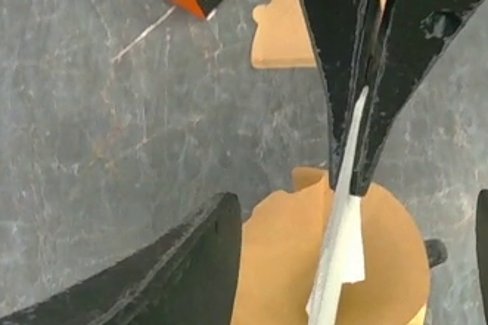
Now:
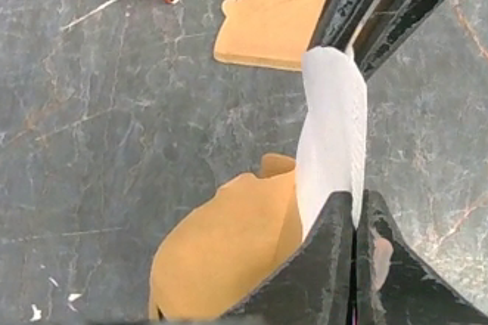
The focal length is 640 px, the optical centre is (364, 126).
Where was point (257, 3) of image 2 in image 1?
[285, 6]
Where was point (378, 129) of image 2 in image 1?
[416, 113]
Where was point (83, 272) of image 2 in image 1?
hidden
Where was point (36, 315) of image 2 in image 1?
hidden
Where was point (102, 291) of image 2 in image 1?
hidden
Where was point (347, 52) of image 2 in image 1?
moved
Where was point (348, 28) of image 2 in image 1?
moved
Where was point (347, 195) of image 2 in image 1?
moved
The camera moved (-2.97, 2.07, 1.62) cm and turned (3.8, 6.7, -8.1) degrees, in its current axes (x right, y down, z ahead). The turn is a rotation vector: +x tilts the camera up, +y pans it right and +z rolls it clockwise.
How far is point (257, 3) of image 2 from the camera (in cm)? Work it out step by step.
In image 1: (285, 6)
Lens distortion: small
With the camera's turn undone = (285, 6) rotated by (-3.8, -6.7, 8.1) degrees = (224, 32)
Parallax in x = 224 - 257 = -33 px
Pixels from centre = 224 - 364 = -140 px
Depth = (focal length * move right - pixels from centre * move ahead) / parallax = (640 * (-2.97) - (-140) * 1.62) / (-33) = (-1900.8 - (-226.8)) / (-33) = -1674 / (-33) = 50.7 cm
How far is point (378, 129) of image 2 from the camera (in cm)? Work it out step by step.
In image 1: (416, 113)
Lens distortion: small
With the camera's turn undone = (416, 113) rotated by (-3.8, -6.7, 8.1) degrees = (340, 158)
Parallax in x = 340 - 378 = -38 px
Pixels from centre = 340 - 364 = -24 px
Depth = (focal length * move right - pixels from centre * move ahead) / parallax = (640 * (-2.97) - (-24) * 1.62) / (-38) = (-1900.8 - (-38.88)) / (-38) = -1861.92 / (-38) = 49.0 cm
